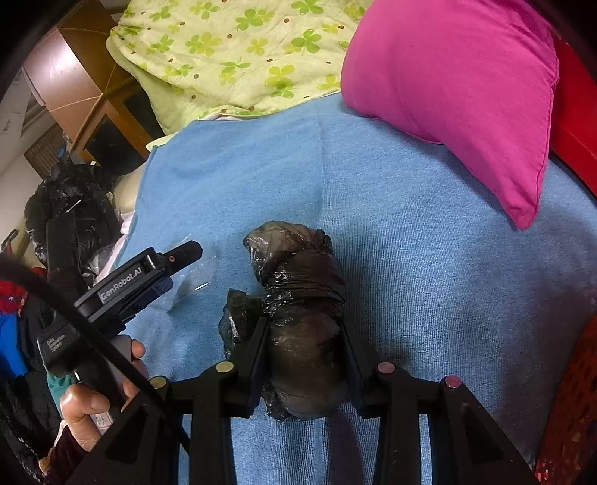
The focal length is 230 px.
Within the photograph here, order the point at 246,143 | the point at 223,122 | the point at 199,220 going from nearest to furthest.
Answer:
the point at 199,220
the point at 246,143
the point at 223,122

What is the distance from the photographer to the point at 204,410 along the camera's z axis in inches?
2.09

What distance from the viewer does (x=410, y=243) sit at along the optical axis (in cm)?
15.6

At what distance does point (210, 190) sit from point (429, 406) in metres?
0.394

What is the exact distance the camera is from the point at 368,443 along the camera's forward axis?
0.099 meters

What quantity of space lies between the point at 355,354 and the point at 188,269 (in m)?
0.236

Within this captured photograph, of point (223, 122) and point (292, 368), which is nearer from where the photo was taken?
point (292, 368)

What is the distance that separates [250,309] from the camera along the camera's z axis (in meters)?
0.122

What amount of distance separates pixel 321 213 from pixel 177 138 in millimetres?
508

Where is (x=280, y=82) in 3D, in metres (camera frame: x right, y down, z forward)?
(-0.064, -0.528, 0.514)

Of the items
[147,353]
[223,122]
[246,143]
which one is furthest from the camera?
[223,122]

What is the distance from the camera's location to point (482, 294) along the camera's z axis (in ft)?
0.387

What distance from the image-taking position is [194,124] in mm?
460

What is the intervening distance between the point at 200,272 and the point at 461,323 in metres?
0.251

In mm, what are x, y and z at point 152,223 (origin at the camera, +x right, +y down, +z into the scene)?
(-323, -86, 412)

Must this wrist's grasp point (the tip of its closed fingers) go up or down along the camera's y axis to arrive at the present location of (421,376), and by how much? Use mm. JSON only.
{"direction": "down", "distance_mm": 30}

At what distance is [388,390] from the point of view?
65 millimetres

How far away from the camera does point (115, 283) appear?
116 millimetres

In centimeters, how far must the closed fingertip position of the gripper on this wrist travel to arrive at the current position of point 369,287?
5.4

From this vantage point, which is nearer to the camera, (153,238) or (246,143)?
(153,238)

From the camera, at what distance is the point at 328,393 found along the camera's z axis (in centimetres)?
9.2

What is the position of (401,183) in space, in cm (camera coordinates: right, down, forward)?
(8.9, -7.2, 18.6)

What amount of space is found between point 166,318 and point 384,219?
0.830 ft

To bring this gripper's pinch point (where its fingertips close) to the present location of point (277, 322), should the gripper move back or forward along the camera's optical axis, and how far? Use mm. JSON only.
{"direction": "back", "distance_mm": 24}

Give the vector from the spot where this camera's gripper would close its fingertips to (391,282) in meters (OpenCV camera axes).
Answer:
(0.059, -0.024, 0.019)

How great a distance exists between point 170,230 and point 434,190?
0.382 m

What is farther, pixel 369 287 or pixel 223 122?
pixel 223 122
